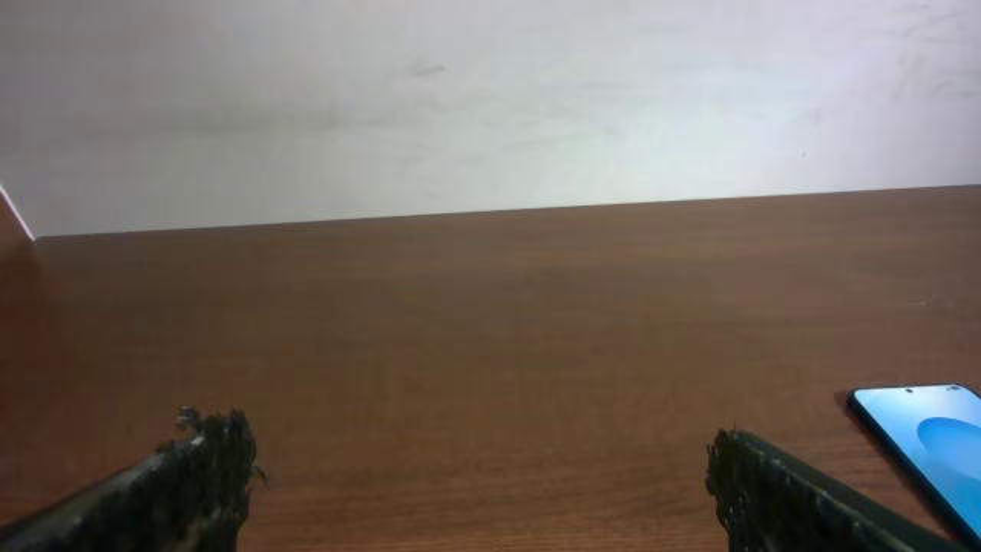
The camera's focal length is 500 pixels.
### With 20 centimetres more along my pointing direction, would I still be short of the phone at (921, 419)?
nope

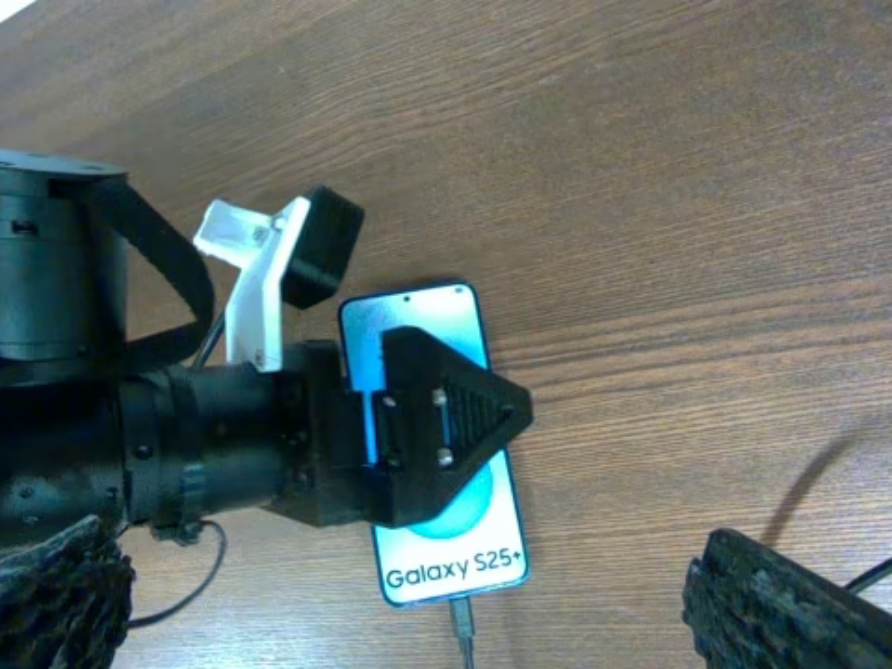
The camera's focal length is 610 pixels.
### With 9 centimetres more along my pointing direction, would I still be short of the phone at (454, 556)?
yep

